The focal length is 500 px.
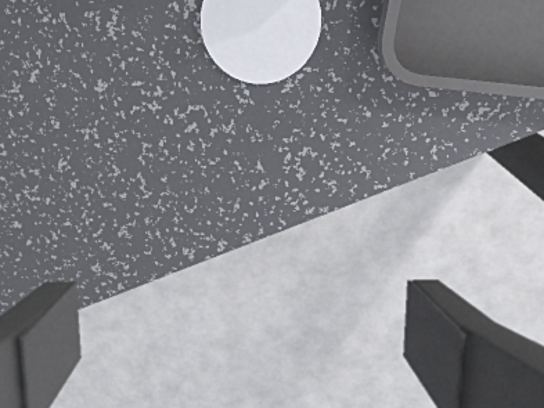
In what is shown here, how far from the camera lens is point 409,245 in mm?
1383

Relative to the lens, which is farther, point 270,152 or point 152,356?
point 152,356

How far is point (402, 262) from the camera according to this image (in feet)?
4.604

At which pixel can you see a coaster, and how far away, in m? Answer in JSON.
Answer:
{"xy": [260, 20], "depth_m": 0.358}

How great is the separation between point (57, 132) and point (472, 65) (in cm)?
32.9

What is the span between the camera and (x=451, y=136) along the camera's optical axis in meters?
0.384

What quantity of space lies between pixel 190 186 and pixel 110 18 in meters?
0.145

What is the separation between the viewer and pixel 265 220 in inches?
16.60

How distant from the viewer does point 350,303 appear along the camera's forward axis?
146.5 cm

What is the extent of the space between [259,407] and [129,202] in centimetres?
138.4

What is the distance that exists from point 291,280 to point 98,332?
656mm

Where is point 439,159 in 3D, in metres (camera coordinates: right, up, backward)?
(0.129, 0.034, -0.391)

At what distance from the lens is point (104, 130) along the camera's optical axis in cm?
40.3

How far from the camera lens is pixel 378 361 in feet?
5.026

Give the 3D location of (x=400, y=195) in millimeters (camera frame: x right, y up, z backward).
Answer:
(338, 23, -1332)

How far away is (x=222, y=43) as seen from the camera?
0.366m
